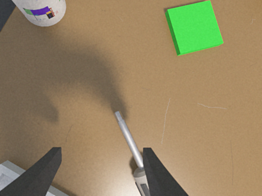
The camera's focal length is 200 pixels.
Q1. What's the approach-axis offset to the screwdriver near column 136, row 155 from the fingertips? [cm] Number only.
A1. 3.4

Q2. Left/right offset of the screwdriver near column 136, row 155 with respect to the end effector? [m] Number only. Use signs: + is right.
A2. 0.032

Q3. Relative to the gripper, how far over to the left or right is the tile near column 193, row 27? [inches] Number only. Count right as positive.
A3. 3.9

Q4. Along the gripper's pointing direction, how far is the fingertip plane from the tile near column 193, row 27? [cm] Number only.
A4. 7.8

